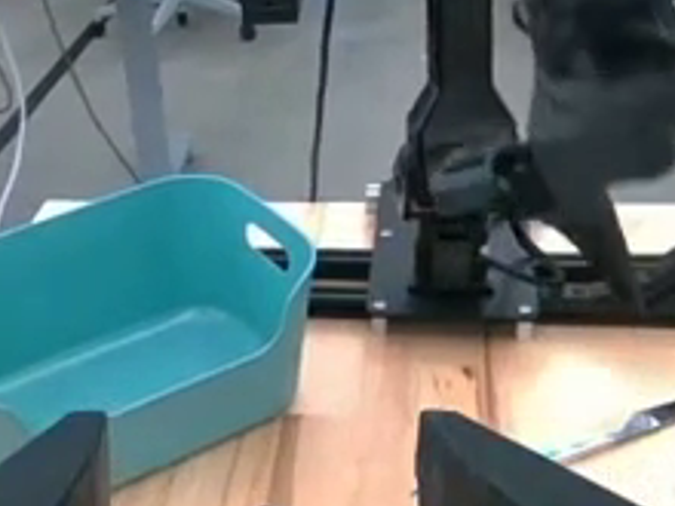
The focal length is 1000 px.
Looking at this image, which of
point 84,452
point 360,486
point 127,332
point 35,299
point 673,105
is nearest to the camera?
point 84,452

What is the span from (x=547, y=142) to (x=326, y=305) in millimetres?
423

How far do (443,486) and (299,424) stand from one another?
2.012ft

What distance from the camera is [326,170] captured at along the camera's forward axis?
2.916 m

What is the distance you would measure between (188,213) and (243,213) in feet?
0.163

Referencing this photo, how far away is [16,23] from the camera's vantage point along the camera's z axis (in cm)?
372.4

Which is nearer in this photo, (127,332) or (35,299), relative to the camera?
(35,299)

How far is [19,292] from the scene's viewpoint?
71.7 cm

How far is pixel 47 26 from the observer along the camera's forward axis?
147.06 inches

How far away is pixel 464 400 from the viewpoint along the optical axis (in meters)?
0.722

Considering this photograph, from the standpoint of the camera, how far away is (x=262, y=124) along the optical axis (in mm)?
3170

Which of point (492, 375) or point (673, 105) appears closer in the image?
point (673, 105)

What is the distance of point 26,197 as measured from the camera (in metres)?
2.835

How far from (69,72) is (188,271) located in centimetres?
296.8

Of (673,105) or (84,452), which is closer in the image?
(84,452)

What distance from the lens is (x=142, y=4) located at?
8.273ft

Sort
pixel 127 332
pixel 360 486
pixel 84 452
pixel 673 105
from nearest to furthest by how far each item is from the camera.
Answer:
1. pixel 84 452
2. pixel 673 105
3. pixel 360 486
4. pixel 127 332

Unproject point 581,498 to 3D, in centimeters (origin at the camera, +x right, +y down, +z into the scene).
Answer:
(1.9, 2.0, 8.4)

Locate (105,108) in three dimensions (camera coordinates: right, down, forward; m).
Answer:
(-0.788, -0.488, 3.299)

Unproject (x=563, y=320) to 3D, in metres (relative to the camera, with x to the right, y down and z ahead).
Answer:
(0.168, 0.053, 0.798)

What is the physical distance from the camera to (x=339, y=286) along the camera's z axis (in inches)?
32.51

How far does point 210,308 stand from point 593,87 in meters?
0.446

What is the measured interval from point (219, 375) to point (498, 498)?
560mm
